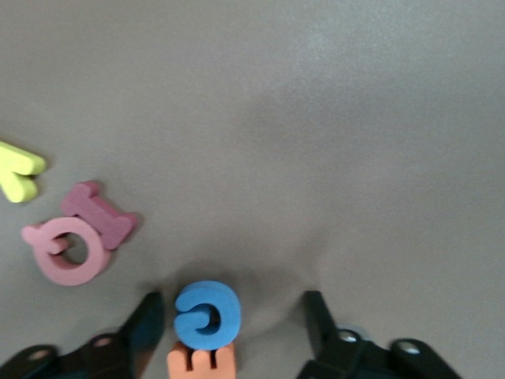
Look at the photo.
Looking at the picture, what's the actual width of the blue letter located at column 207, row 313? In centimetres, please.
2.9 centimetres.
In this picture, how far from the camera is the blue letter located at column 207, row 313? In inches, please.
5.5 inches.
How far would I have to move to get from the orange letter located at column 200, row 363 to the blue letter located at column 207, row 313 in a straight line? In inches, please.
0.9 inches.
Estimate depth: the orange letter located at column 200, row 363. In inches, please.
5.5 inches.
